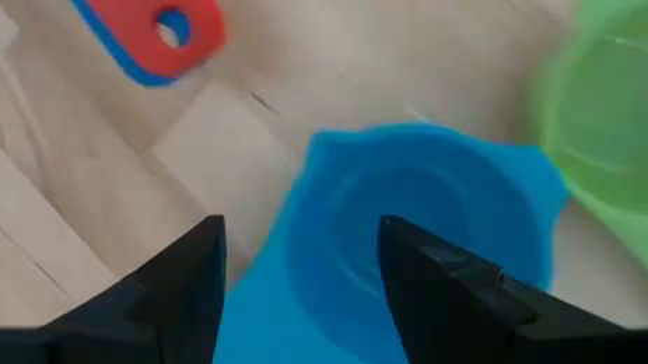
Horizontal side of the fingertips where the green cup located at (624, 90) appears: right
Toward the green cup located at (624, 90), the light blue cup located at (307, 331) must move in the image in this vertical direction: up.
From the camera's view, relative to the light blue cup located at (307, 331), the green cup located at (624, 90) is on the right.
